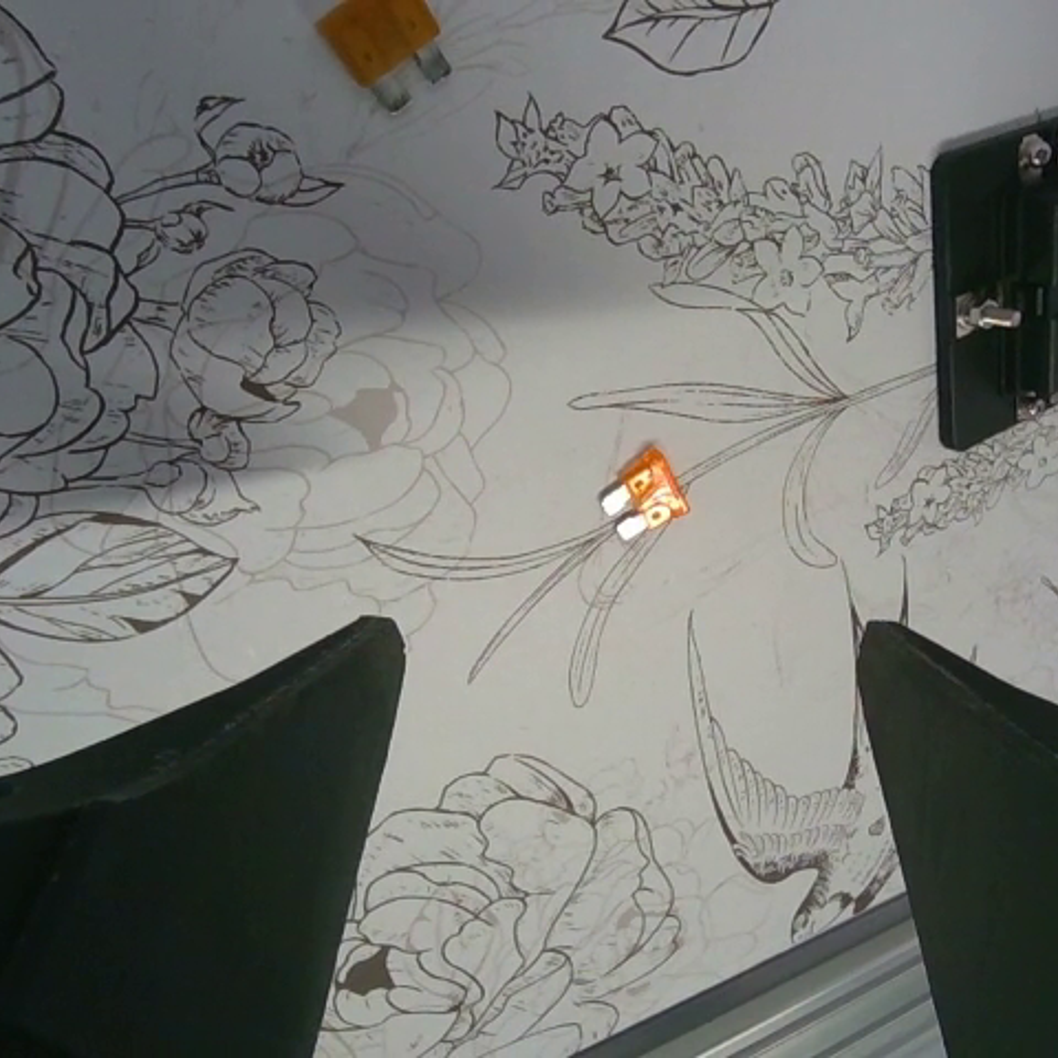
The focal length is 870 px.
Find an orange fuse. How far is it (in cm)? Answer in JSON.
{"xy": [646, 497], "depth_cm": 21.7}
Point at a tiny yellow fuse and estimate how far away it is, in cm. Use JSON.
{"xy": [378, 38], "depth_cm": 15.4}
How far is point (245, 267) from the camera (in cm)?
15.9
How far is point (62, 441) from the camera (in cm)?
15.5
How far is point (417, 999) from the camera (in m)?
0.244
